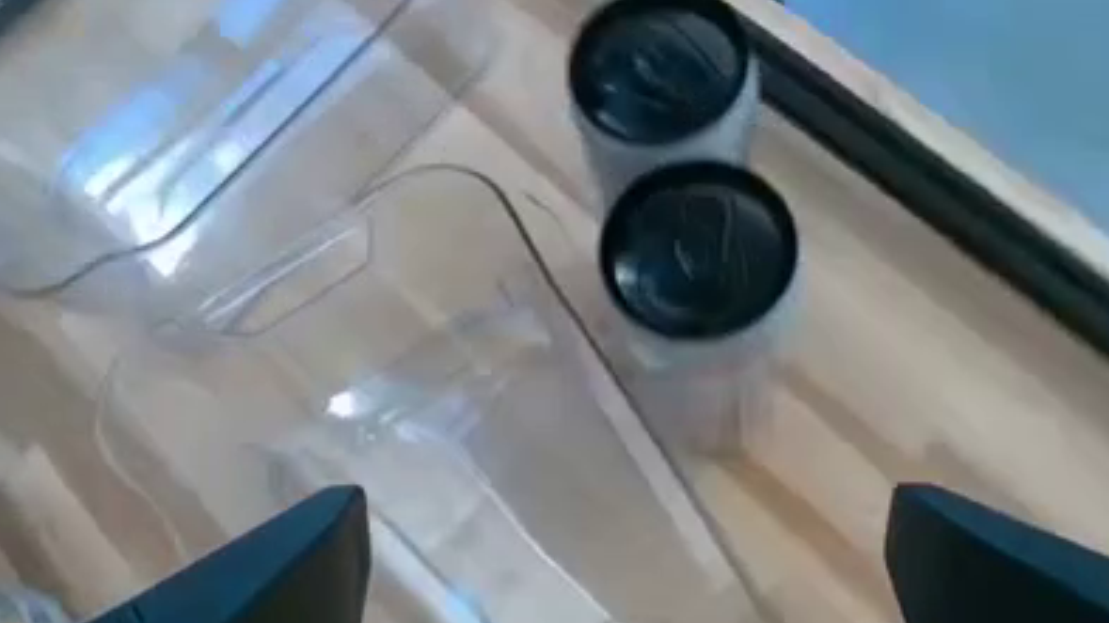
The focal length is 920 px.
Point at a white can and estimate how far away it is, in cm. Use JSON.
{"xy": [664, 80], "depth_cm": 26.7}
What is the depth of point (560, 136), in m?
0.44
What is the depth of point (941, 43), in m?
1.36
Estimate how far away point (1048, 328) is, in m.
0.38
